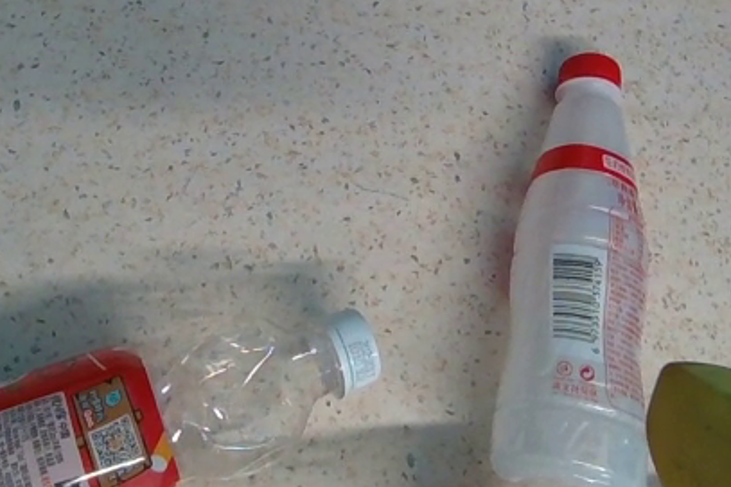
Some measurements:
> Within the frame, could more equal-width items be lined up side by side to the left of the red-capped white bottle at pixel (568, 419) than to its right?
yes
> Picture a shutter sliding down over the image from the top. Which gets covered first: the red-capped white bottle at pixel (568, 419) or the red cap at pixel (588, 65)?
the red cap
